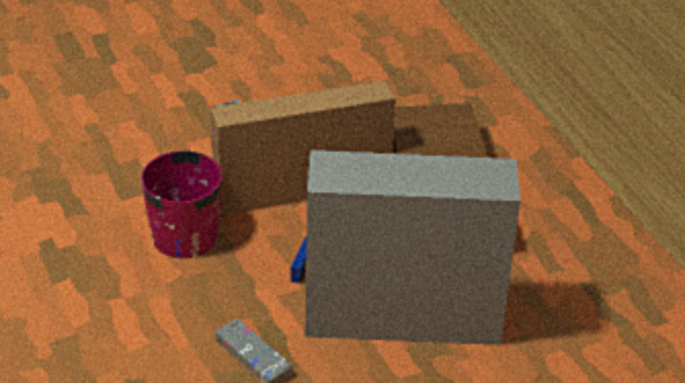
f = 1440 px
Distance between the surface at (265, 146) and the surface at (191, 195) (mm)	84
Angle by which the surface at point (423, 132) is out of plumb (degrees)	90
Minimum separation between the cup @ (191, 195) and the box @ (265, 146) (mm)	7
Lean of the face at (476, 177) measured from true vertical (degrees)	90
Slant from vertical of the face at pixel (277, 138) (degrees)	0
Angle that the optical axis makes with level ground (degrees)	41
